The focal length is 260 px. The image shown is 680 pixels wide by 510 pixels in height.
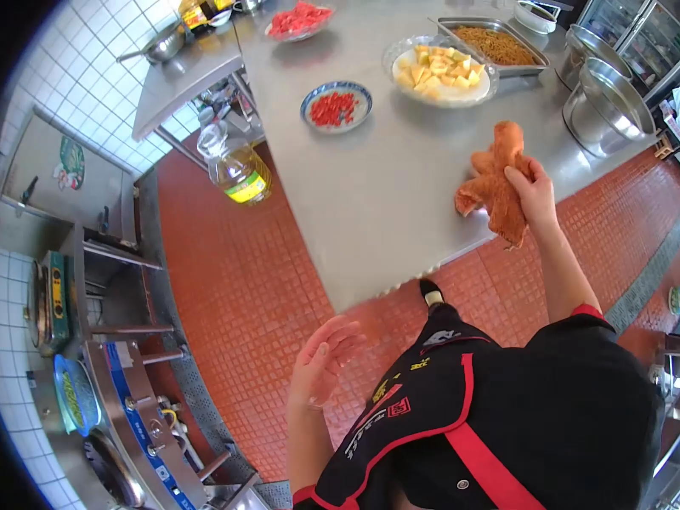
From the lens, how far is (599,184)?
3.790 ft

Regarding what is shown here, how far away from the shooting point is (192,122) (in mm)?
2141

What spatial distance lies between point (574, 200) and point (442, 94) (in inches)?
55.42

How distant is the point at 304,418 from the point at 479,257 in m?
1.207

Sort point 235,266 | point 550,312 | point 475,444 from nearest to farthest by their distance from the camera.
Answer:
point 475,444, point 550,312, point 235,266

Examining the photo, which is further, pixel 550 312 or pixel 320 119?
pixel 320 119

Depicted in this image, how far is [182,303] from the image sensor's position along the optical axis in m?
1.510

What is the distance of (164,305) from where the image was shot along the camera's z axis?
1.510 m

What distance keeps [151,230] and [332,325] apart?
2008 mm

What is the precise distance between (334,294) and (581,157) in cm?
81.2

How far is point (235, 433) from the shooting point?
4.262 feet

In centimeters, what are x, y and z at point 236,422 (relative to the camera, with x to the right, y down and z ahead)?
(-68.1, 101.9, 130.9)

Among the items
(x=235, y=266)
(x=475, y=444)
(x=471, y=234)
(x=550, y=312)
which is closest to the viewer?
(x=475, y=444)

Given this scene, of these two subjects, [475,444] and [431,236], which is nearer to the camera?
[475,444]

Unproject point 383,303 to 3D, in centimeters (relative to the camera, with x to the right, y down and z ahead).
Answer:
(21.2, 23.3, 125.2)

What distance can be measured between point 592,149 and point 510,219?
23.00 inches

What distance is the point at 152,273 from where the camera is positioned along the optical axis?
1556 mm

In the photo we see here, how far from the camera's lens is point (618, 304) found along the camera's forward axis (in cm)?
96.4

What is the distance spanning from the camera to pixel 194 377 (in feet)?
4.590

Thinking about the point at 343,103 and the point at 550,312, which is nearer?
the point at 550,312

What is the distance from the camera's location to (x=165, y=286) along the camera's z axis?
5.104 ft

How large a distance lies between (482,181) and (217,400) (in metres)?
1.767

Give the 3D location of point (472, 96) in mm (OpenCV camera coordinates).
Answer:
(301, -386, 484)
